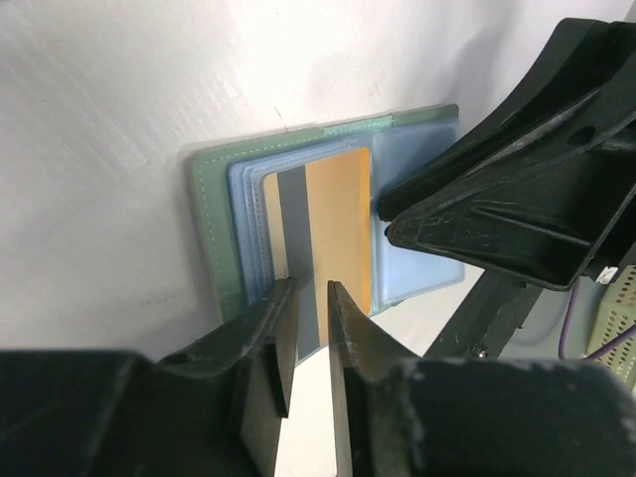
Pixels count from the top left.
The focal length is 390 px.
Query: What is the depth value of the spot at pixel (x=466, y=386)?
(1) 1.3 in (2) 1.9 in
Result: 1
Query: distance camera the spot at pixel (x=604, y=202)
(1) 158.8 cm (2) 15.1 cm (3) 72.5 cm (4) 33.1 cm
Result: 2
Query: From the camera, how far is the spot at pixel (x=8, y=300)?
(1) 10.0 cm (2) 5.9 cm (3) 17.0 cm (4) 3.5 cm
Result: 1
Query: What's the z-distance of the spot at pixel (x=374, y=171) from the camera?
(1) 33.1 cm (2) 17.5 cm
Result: 2
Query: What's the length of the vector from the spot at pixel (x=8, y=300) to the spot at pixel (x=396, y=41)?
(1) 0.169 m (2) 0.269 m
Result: 1
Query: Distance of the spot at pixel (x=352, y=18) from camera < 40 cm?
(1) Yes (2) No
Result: 1
